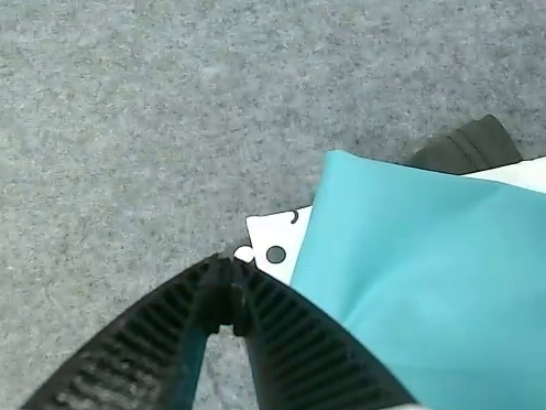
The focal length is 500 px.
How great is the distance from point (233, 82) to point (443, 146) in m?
0.128

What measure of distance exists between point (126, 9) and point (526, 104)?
0.249 m

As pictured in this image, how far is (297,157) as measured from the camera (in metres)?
0.294

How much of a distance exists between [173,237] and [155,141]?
6.0 centimetres

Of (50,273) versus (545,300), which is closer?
(545,300)

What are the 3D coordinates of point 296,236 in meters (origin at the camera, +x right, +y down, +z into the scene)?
(0.013, 0.017, 0.265)

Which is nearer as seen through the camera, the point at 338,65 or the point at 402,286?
the point at 402,286

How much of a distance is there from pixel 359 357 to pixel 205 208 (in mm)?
210

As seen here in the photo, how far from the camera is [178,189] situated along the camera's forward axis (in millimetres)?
300

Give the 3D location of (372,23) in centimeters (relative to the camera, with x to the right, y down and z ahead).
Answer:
(6.0, -10.8, 30.0)

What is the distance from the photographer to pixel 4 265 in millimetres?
308

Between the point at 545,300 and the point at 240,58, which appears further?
the point at 240,58

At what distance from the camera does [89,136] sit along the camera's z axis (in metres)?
0.312

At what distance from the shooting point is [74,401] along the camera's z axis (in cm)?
8.4

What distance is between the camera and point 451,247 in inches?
9.36

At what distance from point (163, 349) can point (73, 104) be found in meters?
0.260

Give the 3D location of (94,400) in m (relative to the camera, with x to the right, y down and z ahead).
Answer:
(-0.030, 0.033, 0.084)

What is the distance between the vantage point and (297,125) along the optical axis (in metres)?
0.297

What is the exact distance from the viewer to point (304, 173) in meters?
0.292

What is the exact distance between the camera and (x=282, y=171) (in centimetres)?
29.4

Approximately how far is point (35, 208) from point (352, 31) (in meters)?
0.223
